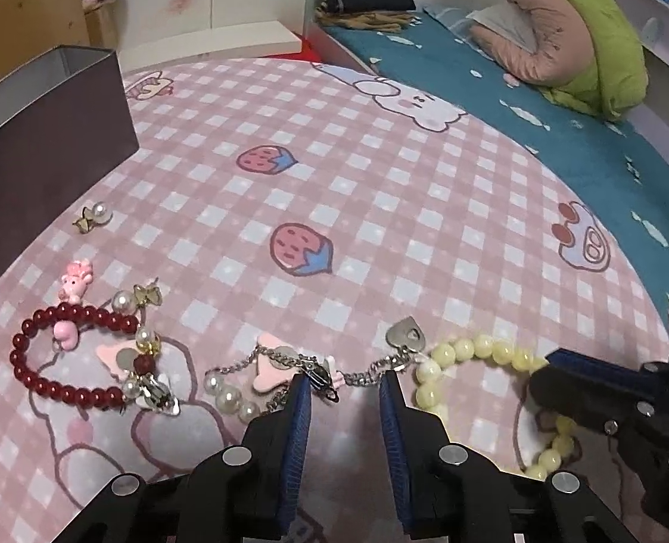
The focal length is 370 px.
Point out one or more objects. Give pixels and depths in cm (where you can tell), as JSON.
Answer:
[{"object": "red bead bracelet", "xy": [62, 355]}, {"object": "dark open box", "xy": [21, 171]}, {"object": "pearl earring", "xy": [93, 215], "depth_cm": 15.7}, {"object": "silver chain bracelet", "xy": [313, 373]}]

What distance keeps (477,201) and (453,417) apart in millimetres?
126

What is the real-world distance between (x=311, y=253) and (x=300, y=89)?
6.15 inches

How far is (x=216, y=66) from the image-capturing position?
0.269 m

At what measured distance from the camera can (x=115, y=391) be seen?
112mm

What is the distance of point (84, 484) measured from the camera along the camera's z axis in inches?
3.73

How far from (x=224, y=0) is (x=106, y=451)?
5.019 ft

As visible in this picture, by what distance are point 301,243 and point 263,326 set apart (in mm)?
44

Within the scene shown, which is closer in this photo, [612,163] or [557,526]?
[557,526]

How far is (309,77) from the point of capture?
26.7cm

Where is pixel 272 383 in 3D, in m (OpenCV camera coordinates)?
(-0.023, 0.040, 0.128)

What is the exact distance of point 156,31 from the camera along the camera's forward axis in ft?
3.525

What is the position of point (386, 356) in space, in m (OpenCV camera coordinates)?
(0.020, 0.033, 0.140)

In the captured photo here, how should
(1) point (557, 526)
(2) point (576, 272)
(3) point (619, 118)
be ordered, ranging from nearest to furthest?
(1) point (557, 526) → (2) point (576, 272) → (3) point (619, 118)

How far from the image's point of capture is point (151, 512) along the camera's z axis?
6.0cm

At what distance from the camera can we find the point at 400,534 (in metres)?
0.101

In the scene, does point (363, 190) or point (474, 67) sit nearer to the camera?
point (363, 190)

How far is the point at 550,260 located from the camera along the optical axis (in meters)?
0.182
